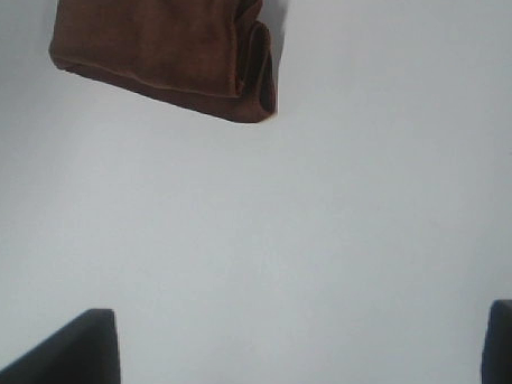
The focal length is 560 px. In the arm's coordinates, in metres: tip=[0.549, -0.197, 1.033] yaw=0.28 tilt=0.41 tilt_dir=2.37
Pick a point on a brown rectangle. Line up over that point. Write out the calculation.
Brown rectangle: at (164, 35)
Spot straight below the gripper: (371, 238)
Gap right in the picture ≈ -0.148 m
Gap up in the picture ≈ 0.144 m
Picture right, in the arm's axes = (cos(yaw), sin(yaw)) = (cos(0.28), sin(0.28)) = (0.961, 0.276)
Picture up, in the arm's axes = (-sin(yaw), cos(yaw)) = (-0.276, 0.961)
Move = gap right · picture right + gap up · picture up = -0.148 · (0.961, 0.276) + 0.144 · (-0.276, 0.961) = (-0.182, 0.098) m
Target = tip + move = (0.549, -0.197) + (-0.182, 0.098) = (0.367, -0.099) m
Distance to move = √((-0.182)² + 0.098²) = 0.207 m
Lined up before the move (within 0.02 m)? 0.207 ≥ 0.02, so no
